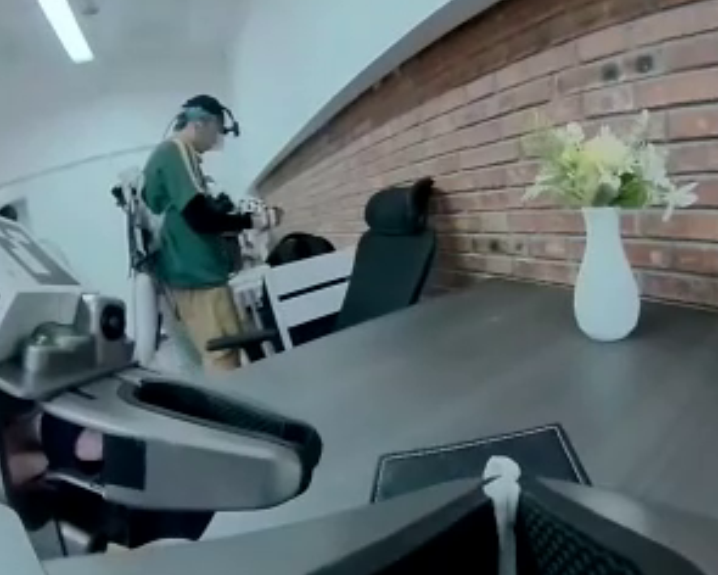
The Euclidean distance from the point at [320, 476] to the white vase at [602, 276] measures 450 mm.
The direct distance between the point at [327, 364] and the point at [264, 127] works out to 2445 mm.
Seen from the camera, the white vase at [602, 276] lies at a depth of 446 mm.
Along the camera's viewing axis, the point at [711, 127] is 364 mm out.
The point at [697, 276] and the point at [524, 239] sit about 434 mm from each other.
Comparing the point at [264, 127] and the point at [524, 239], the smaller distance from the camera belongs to the point at [524, 239].
